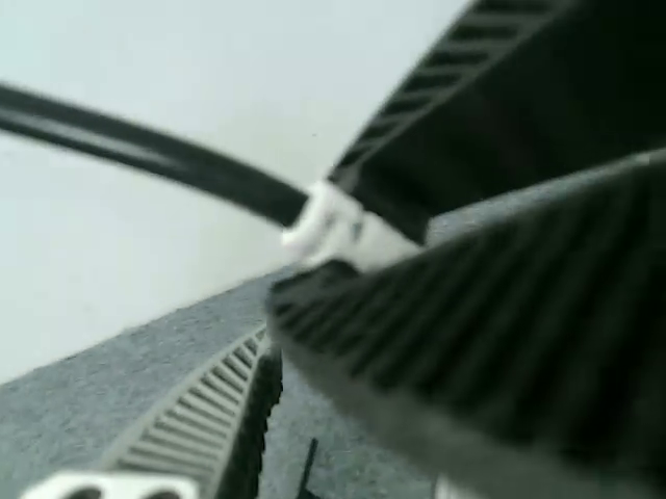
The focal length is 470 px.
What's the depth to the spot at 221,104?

Looking through the camera, the spot at 221,104 is about 38.0 centimeters away.

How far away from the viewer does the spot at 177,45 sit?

The spot at 177,45 lies at roughly 34.3 centimeters from the camera.

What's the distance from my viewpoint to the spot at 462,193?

The estimated depth of the spot at 462,193 from the camera is 6.4 centimeters.

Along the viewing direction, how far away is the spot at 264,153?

The estimated depth of the spot at 264,153 from the camera is 42.2 centimeters.

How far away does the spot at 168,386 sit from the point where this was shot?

The distance from the camera to the spot at 168,386 is 37.4 centimeters.

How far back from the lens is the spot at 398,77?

From the look of it, the spot at 398,77 is 46.0 centimeters from the camera.

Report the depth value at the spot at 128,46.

The z-distance from the camera to the spot at 128,46 is 32.7 centimeters.

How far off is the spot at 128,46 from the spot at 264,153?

The spot at 264,153 and the spot at 128,46 sit about 13.6 centimeters from each other.

